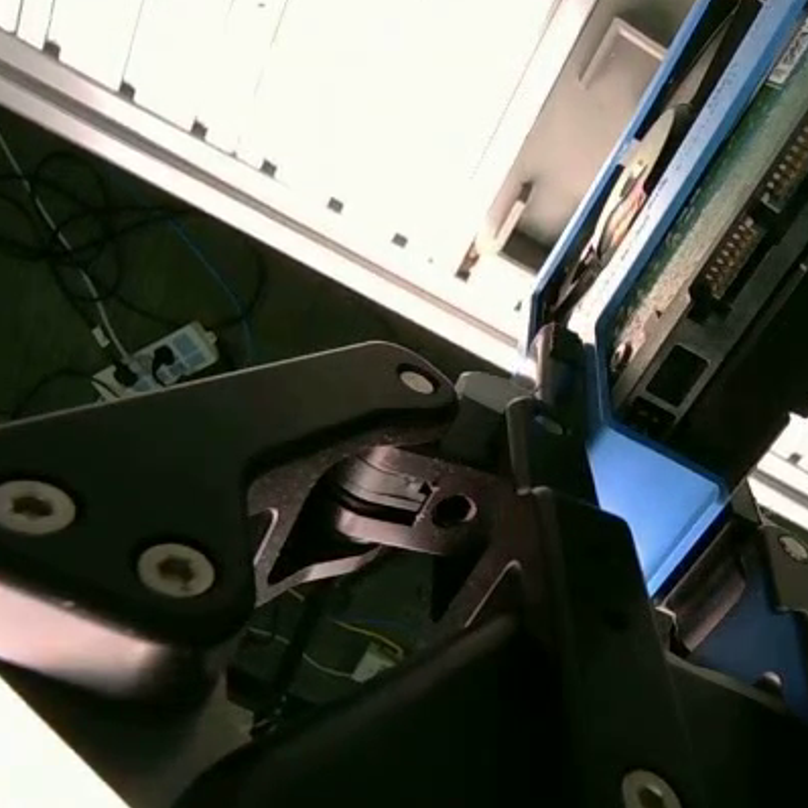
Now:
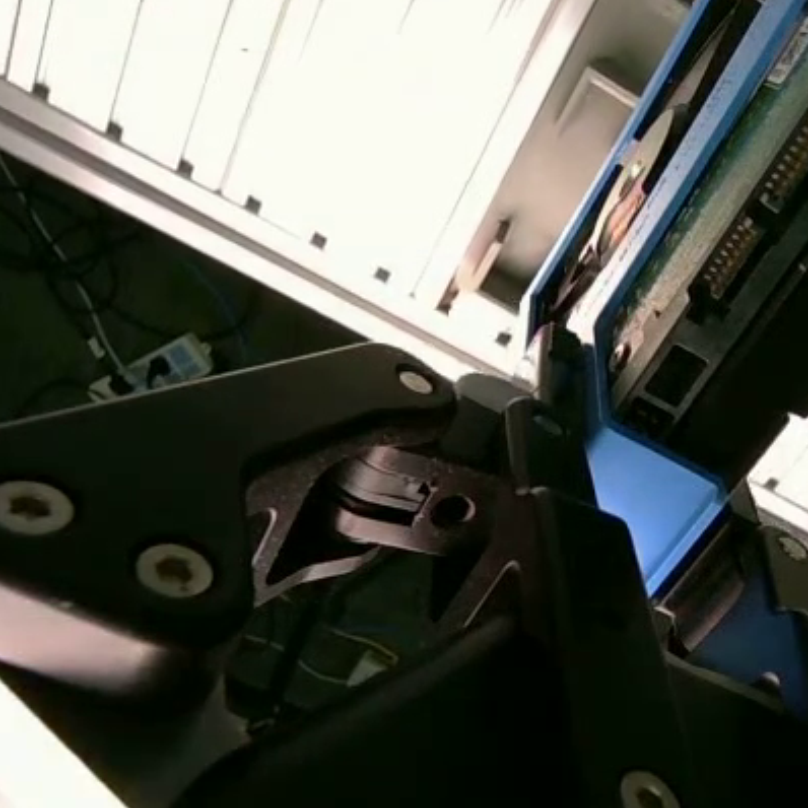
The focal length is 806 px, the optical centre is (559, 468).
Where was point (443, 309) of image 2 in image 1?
[462, 276]
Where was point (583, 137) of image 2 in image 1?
[609, 91]
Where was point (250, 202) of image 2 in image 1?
[266, 165]
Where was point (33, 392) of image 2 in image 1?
[37, 382]
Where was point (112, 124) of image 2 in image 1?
[125, 84]
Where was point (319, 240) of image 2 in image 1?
[336, 205]
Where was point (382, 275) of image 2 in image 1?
[399, 241]
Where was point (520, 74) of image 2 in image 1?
[544, 30]
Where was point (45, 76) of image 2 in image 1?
[56, 33]
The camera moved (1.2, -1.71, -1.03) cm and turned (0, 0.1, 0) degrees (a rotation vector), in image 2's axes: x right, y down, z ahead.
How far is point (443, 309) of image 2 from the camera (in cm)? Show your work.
Match in image 1: (462, 276)
Lens distortion: small
Without the rotation = (462, 276) rotated by (0, -0.1, 0) degrees = (461, 276)
Parallax in y = 276 - 309 = -33 px
Pixels from centre = 276 - 468 = -192 px
Depth = (focal length * move down - pixels from centre * move ahead) / parallax = (806 * (-1.71) - (-192) * (-1.03)) / (-33) = (-1378.26 - 197.76) / (-33) = -1576.02 / (-33) = 47.8 cm
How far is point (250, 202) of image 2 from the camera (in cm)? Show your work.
Match in image 1: (266, 165)
Lens distortion: small
Without the rotation = (266, 165) rotated by (0, -0.1, 0) degrees = (264, 165)
Parallax in y = 165 - 202 = -37 px
Pixels from centre = 165 - 468 = -303 px
Depth = (focal length * move down - pixels from centre * move ahead) / parallax = (806 * (-1.71) - (-303) * (-1.03)) / (-37) = (-1378.26 - 312.09) / (-37) = -1690.35 / (-37) = 45.7 cm
